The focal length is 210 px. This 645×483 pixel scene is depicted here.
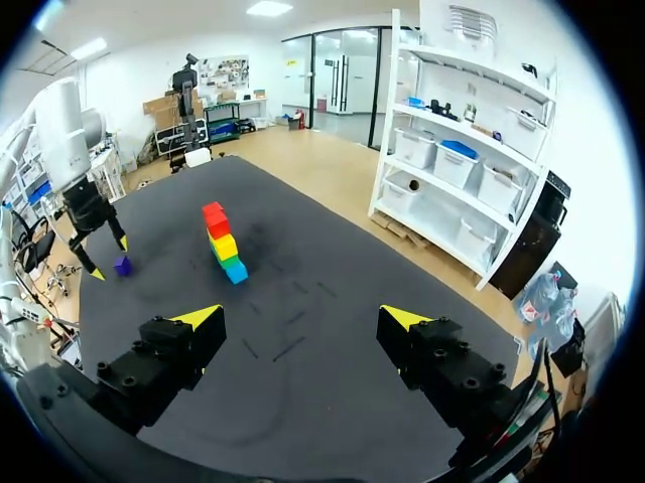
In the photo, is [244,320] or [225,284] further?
[225,284]

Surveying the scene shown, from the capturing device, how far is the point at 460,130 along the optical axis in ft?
3.087

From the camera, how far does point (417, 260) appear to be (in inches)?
53.97

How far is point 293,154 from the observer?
293.2 cm

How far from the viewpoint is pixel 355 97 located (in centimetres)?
308.1

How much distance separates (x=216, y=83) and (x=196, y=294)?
4661 mm

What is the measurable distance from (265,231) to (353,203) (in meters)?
1.585

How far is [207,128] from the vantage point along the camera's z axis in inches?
127.20

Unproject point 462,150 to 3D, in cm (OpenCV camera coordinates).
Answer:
(99.9, -55.1, 104.6)

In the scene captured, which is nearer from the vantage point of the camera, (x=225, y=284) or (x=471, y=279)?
(x=225, y=284)

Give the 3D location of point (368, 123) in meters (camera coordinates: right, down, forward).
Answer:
(1.008, -1.896, 3.172)

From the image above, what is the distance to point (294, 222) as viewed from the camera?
1.635 ft

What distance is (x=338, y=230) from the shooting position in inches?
19.02

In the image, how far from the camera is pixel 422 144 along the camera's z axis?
115.7 centimetres

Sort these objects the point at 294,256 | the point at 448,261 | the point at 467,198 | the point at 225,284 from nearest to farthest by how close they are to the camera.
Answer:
1. the point at 225,284
2. the point at 294,256
3. the point at 467,198
4. the point at 448,261

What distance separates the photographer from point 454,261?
1357mm

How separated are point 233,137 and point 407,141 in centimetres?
348.0

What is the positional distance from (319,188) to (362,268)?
1.837 meters

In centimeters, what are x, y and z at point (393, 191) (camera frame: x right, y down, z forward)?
(64.5, -32.8, 151.8)

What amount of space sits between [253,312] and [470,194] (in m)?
1.357

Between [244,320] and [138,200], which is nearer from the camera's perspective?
[244,320]

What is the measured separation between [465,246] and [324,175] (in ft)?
5.531

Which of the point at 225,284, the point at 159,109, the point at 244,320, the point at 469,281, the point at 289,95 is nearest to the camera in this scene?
the point at 244,320
